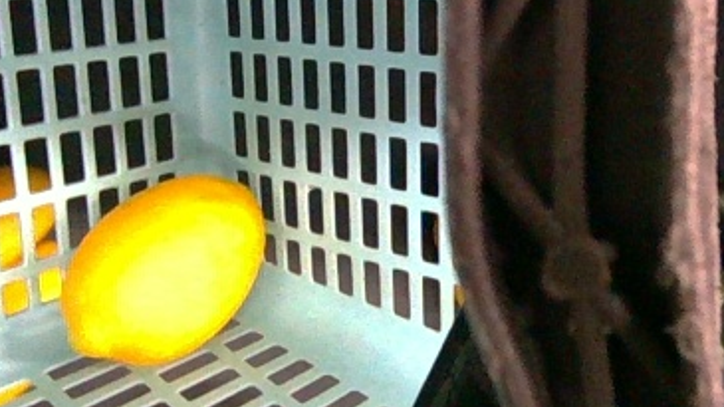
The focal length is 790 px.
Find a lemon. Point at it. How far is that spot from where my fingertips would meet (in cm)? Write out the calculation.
Where the fingertips would meet: at (545, 241), depth ≈ 10.2 cm
Lemon: at (163, 269), depth ≈ 29.6 cm
Forward = object depth - fingertip depth = 29.6 - 10.2 = 19.4 cm
Right of the fingertips ≈ -12.4 cm
Down from the fingertips ≈ 4.6 cm
Distance = √(forward² + right² + down²) = √(19.4² + (-12.4)² + 4.6²) = 23.5 cm
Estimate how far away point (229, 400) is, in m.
0.284
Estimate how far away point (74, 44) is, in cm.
30.2
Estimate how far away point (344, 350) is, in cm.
31.0
